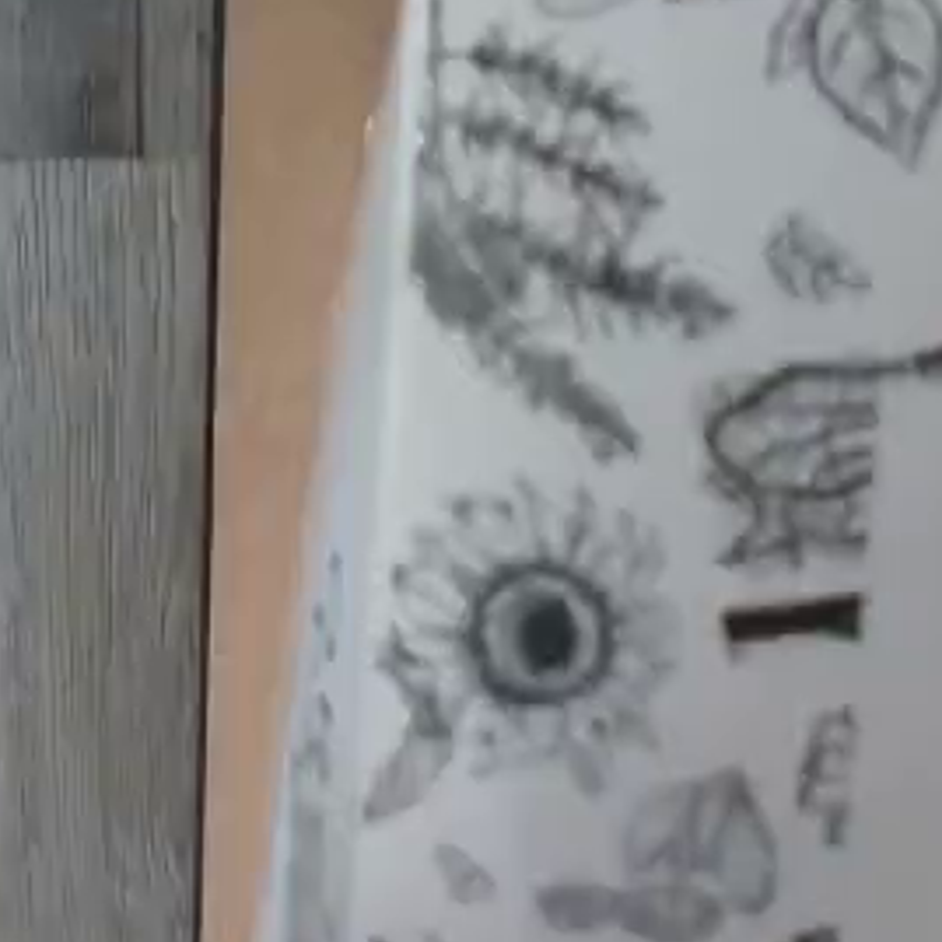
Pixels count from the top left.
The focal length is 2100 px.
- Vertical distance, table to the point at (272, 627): 0.000 m.
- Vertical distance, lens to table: 0.287 m.
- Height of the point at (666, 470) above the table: 0.184 m.
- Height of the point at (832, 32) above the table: 0.183 m.
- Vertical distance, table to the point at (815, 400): 0.184 m.
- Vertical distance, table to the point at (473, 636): 0.182 m.
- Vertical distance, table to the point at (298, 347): 0.000 m.
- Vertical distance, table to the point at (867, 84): 0.183 m.
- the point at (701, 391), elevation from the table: 0.183 m.
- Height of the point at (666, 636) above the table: 0.184 m.
